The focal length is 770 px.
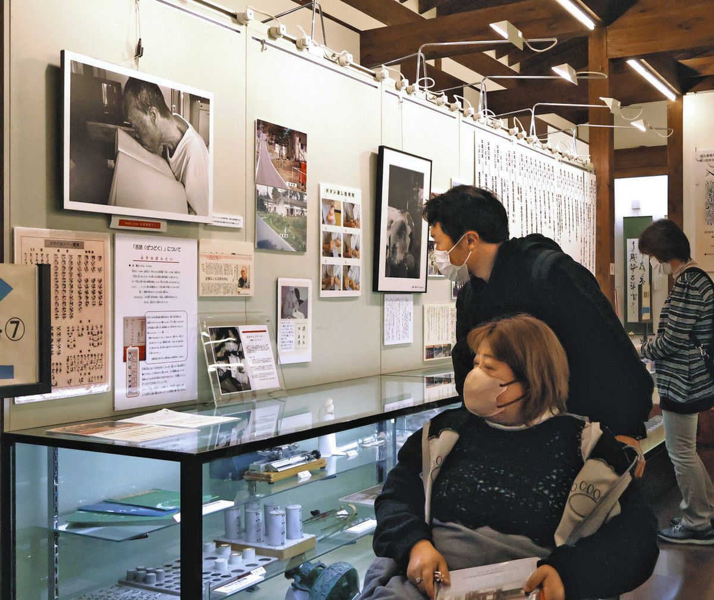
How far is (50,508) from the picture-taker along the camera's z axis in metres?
2.14

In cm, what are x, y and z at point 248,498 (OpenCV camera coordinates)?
(-29, 53, 208)

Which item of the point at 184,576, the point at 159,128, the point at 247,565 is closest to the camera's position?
the point at 184,576

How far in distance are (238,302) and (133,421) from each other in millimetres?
758

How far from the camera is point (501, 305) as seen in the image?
2068 mm

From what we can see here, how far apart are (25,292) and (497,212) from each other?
1.25m

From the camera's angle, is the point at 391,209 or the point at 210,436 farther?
the point at 391,209

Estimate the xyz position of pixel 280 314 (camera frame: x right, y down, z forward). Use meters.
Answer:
(-0.30, 0.06, 3.09)

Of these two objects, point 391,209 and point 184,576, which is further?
point 391,209

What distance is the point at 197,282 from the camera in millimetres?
2693

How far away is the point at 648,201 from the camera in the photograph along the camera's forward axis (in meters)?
9.37

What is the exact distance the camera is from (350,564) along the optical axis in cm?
241

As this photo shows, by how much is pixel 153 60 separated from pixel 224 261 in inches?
28.5

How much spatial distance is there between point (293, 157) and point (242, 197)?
1.19 feet

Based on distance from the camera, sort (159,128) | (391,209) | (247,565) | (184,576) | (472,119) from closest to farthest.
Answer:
(184,576) < (247,565) < (159,128) < (391,209) < (472,119)

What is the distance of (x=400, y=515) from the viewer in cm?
173

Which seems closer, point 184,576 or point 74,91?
point 184,576

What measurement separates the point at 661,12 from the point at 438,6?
1791 mm

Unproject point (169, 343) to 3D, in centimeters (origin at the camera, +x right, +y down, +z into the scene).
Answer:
(-62, 14, 257)

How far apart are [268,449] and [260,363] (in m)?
0.94

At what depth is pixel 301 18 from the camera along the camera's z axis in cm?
532

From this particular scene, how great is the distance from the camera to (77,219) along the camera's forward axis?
229 cm

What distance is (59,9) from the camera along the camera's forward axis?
7.38ft
